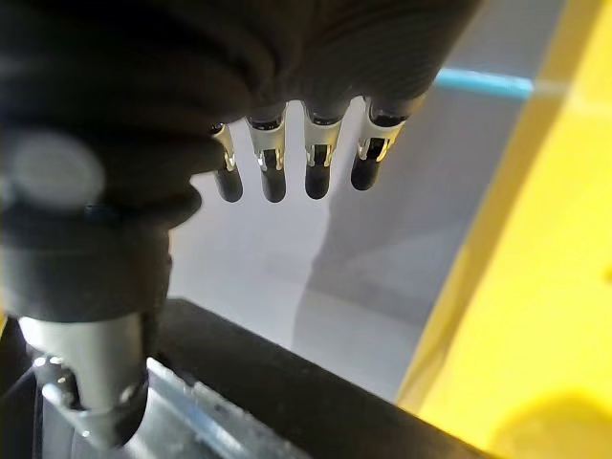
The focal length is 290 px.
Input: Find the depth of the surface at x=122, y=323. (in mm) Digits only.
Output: 64
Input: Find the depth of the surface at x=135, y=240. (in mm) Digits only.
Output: 55
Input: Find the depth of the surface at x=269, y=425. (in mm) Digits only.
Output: 91
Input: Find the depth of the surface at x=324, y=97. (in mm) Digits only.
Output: 70
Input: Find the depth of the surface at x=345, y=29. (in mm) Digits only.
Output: 53
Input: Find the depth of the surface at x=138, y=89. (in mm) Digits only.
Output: 43
